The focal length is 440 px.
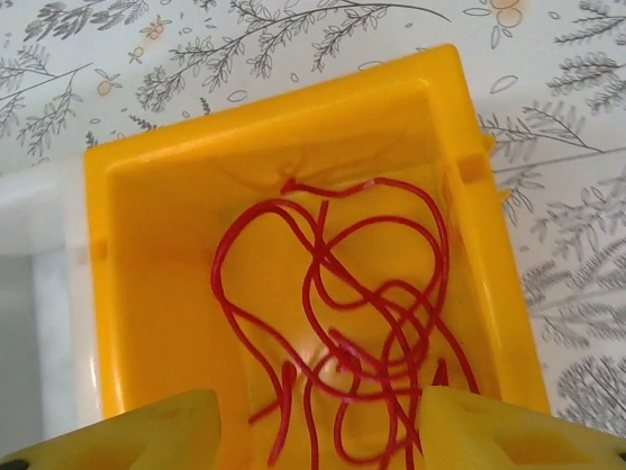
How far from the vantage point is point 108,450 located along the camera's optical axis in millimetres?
71

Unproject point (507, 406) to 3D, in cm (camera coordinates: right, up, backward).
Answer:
(3.5, -3.1, -7.8)

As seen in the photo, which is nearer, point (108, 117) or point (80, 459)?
point (80, 459)

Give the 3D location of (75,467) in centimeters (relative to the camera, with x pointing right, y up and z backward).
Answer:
(-3.5, -3.4, -6.4)

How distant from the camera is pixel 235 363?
190 millimetres

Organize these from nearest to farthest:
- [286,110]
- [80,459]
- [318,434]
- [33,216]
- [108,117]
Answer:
1. [80,459]
2. [286,110]
3. [33,216]
4. [318,434]
5. [108,117]

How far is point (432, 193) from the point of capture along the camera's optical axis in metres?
0.181

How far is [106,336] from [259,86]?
0.456 feet

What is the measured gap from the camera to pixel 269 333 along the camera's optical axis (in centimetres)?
19.5

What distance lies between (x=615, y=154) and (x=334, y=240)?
116 millimetres

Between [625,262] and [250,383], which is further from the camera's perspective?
[250,383]

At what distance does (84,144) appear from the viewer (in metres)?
0.244

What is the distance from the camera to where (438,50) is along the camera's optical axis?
115mm

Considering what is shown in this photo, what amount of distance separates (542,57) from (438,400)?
0.161m

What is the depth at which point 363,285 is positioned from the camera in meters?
0.186

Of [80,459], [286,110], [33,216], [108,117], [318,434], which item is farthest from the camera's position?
[108,117]

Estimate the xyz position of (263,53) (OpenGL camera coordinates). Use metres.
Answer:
(-0.024, 0.090, -0.218)

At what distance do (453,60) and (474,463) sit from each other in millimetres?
95

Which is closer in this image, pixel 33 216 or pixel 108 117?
pixel 33 216

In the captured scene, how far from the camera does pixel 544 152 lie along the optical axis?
176 mm

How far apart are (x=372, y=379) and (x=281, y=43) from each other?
0.162m

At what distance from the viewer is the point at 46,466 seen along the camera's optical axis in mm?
62

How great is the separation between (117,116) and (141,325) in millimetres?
148
